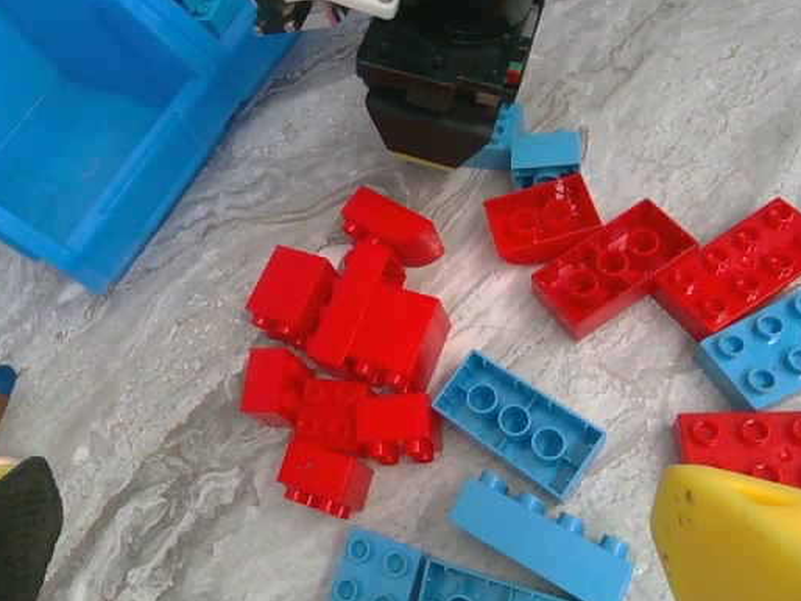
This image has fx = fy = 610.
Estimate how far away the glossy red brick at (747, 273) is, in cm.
24.7
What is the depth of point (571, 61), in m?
0.35
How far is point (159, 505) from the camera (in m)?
0.31
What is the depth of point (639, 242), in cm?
27.4
